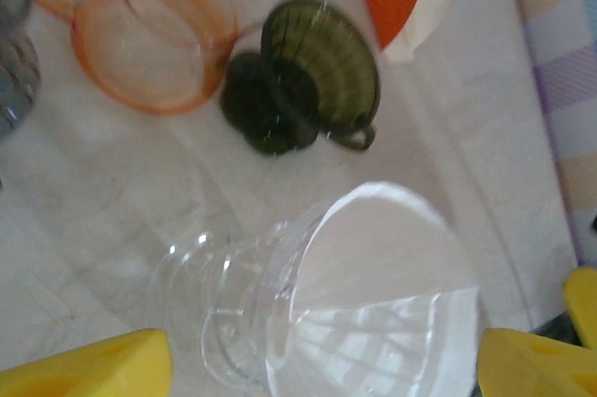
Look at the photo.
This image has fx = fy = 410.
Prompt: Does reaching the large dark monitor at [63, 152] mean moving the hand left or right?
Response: Not in the image.

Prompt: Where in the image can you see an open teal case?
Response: Can't see any open teal case.

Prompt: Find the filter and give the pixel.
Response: [389, 287]

